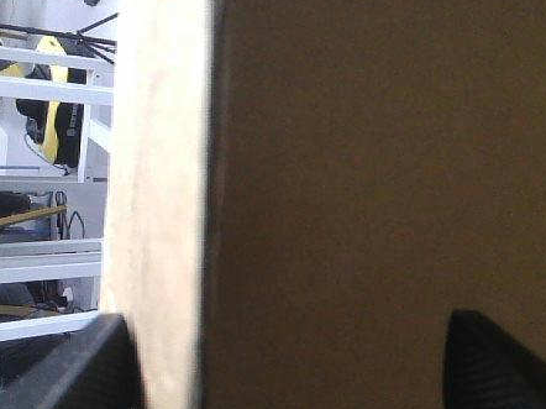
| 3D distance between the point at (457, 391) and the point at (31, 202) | 12.7 ft |
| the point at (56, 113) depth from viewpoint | 10.5 ft |
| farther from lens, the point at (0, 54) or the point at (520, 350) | the point at (0, 54) |
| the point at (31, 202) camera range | 12.1 ft |
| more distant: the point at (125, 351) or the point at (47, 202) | the point at (47, 202) |
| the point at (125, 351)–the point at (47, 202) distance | 12.5 ft |
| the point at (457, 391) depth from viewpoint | 0.4 ft |
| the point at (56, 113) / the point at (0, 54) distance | 1.3 ft |
